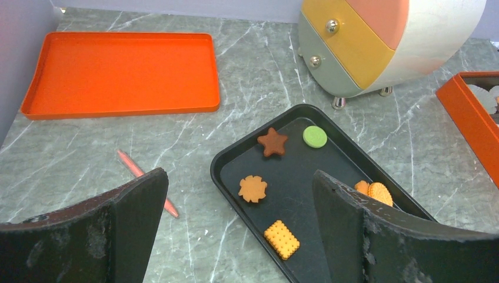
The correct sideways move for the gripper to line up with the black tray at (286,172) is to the right.
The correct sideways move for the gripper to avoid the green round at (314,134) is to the left.
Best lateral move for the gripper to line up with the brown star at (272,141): right.
